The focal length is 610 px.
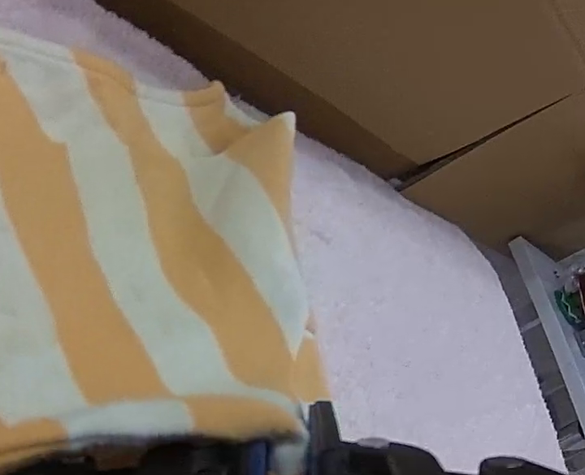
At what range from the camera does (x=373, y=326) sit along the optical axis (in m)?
0.28

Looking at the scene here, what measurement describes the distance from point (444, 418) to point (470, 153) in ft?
0.65

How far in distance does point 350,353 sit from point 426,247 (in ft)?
0.48

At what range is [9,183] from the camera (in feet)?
0.52

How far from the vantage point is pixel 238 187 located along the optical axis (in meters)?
0.23

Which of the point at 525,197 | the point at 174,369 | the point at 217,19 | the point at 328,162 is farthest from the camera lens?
the point at 525,197

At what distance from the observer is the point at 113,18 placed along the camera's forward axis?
0.808ft

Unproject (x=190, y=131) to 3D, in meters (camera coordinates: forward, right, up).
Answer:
(0.237, -0.041, 0.043)

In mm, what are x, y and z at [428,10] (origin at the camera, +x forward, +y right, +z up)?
(290, 69, 117)

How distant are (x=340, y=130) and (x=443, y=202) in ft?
0.42

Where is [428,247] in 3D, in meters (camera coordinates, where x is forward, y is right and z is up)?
(0.377, 0.086, -0.006)

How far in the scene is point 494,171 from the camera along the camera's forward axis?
0.43 meters

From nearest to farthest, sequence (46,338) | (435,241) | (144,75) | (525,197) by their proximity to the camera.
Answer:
(46,338), (144,75), (435,241), (525,197)

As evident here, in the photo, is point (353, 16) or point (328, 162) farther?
point (328, 162)

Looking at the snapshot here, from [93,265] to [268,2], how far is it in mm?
169

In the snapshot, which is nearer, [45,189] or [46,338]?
[46,338]

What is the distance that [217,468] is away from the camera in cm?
9.8

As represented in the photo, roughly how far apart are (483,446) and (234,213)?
18.4cm

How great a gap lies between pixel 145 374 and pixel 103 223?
0.05 m

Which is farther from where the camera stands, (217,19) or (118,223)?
(217,19)

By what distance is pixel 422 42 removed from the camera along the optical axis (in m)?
0.31

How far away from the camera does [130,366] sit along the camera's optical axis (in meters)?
0.15

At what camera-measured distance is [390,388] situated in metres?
0.26
